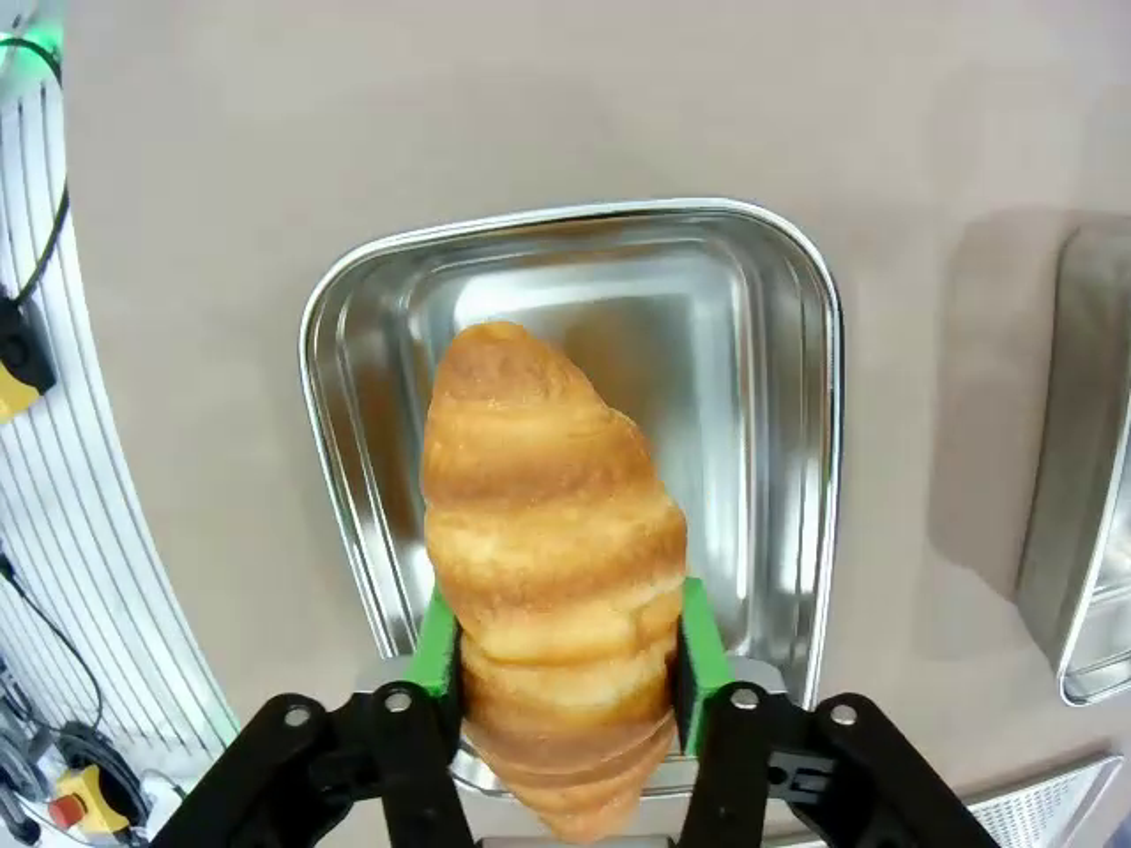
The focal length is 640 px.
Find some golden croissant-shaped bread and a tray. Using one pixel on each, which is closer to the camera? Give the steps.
Golden croissant-shaped bread: at (555, 530), depth: about 11.0 cm
Tray: at (1073, 583), depth: about 16.5 cm
Compare the depths: 11.0 < 16.5
Closer to the camera: golden croissant-shaped bread
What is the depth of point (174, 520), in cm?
23.5
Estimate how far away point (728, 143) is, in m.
0.17
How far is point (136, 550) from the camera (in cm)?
41.4
